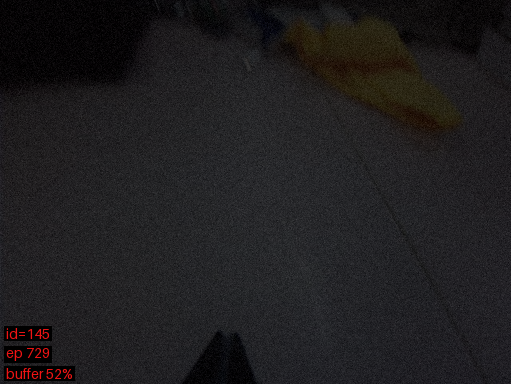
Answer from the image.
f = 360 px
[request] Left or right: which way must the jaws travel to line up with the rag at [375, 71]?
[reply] right
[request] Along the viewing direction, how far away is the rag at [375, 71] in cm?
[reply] about 45.3 cm
